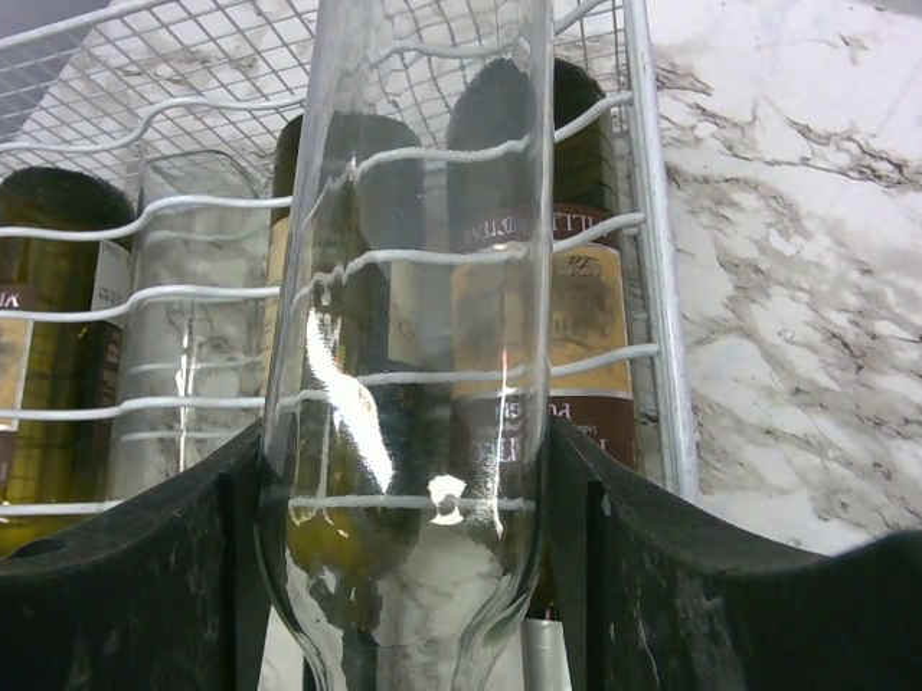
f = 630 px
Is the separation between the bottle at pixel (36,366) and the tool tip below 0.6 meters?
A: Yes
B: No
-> A
